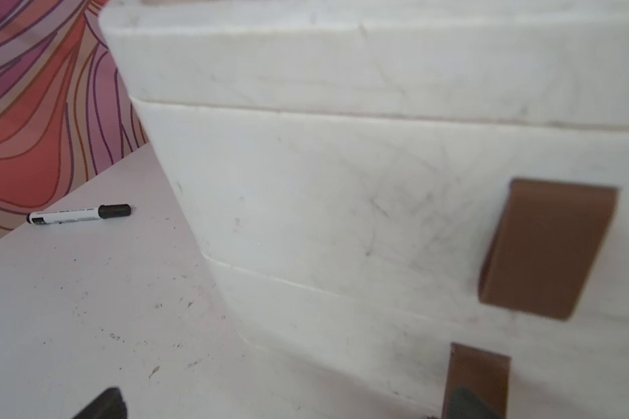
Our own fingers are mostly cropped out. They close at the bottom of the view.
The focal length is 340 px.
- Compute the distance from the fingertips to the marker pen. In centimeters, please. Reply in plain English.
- Something like 43.2 centimeters.
